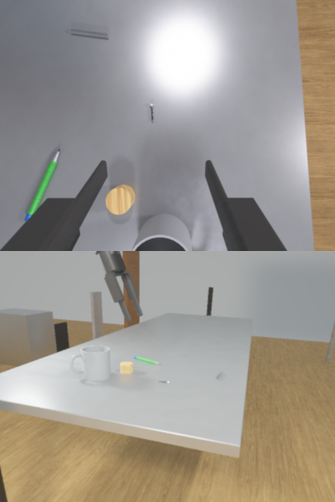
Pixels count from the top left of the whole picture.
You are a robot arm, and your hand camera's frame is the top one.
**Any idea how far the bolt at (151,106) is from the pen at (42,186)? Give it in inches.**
9.1 in

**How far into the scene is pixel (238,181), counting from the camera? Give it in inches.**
14.0 in

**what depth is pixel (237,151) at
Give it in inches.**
14.2 in

